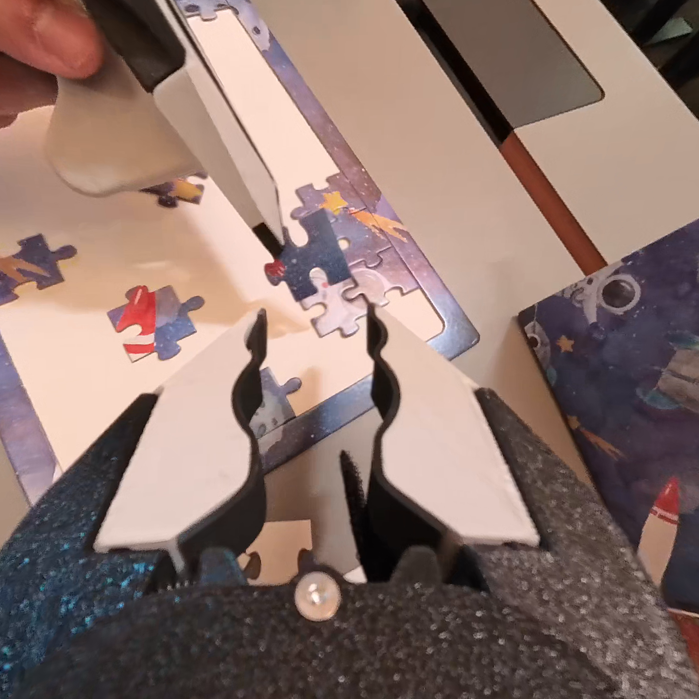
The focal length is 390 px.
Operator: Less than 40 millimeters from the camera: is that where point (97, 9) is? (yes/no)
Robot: No
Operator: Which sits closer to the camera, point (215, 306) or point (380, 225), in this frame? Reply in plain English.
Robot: Looking at point (215, 306) and point (380, 225), what sits nearer the lens is point (215, 306).
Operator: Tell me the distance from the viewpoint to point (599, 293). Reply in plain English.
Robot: From where the picture was taken, point (599, 293) is about 184 millimeters away.
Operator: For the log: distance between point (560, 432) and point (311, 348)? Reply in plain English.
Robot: The distance from point (560, 432) to point (311, 348) is 136 millimeters.
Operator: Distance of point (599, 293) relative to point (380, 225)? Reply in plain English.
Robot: A string stretched from point (380, 225) to point (599, 293) would measure 112 millimeters.
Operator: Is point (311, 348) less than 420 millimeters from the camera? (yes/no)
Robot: Yes
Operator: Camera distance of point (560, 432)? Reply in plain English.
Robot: Point (560, 432) lies at roughly 209 millimeters from the camera.
